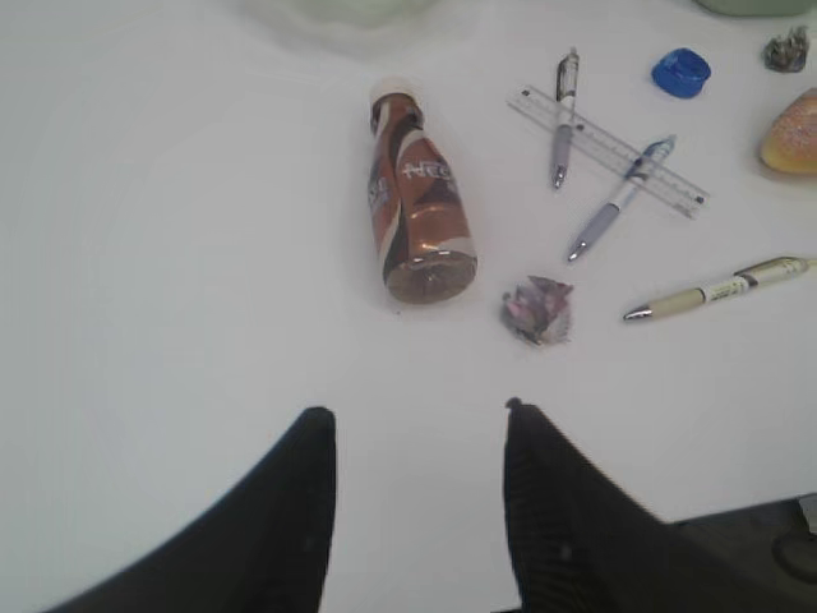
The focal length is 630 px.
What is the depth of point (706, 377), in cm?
38.6
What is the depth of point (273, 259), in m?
0.403
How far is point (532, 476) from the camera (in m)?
0.097
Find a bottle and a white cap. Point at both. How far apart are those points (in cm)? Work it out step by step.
Bottle: pixel (427, 254), depth: about 34.9 cm
White cap: pixel (387, 86), depth: about 43.7 cm
Gap across the image: about 12.4 cm
Depth gap = 43.7 - 34.9 = 8.8 cm
Total distance = sqrt(gap across the image^2 + depth gap^2) = sqrt(12.4^2 + 8.8^2) = 15.2 cm
